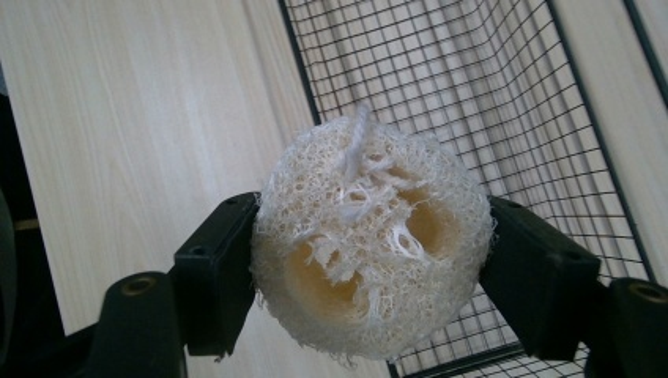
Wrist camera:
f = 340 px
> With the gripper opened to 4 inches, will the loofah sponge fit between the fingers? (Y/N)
Y
